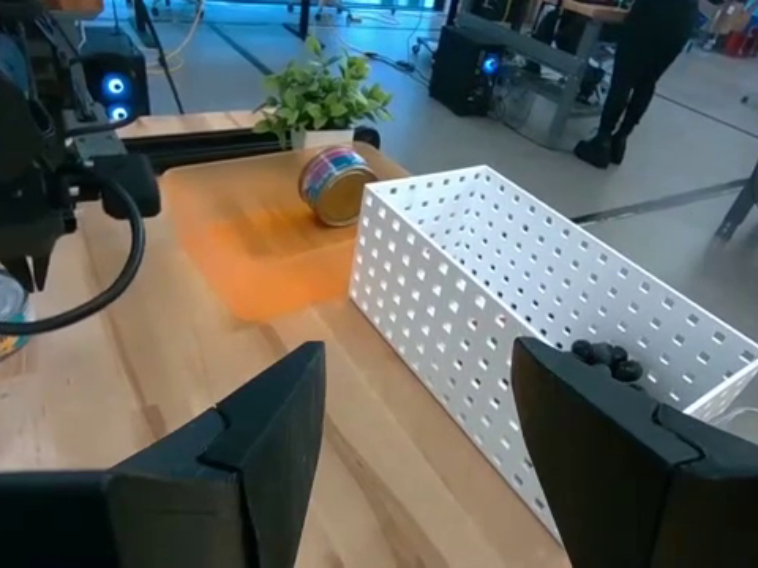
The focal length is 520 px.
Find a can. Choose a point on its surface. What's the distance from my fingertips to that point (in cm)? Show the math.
Where the fingertips would meet: at (431, 366), depth ≈ 10.9 cm
Can: at (337, 174), depth ≈ 55.4 cm
Forward = object depth − fingertip depth = 55.4 − 10.9 = 44.5 cm
Right of the fingertips ≈ -5.8 cm
Down from the fingertips ≈ -13.1 cm
Straight-line distance = √(forward² + right² + down²) = √(44.5² + (-5.8)² + (-13.1)²) = 46.7 cm
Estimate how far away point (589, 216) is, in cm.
257.2
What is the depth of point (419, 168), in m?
2.739
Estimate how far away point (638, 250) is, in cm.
238.1
